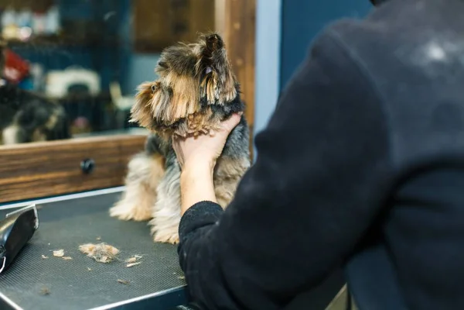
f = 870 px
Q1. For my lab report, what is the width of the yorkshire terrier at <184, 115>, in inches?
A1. The real width of the yorkshire terrier at <184, 115> is roughly 7.4 in.

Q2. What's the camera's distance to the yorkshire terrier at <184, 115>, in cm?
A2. The yorkshire terrier at <184, 115> has a depth from the camera of 128.6 cm.

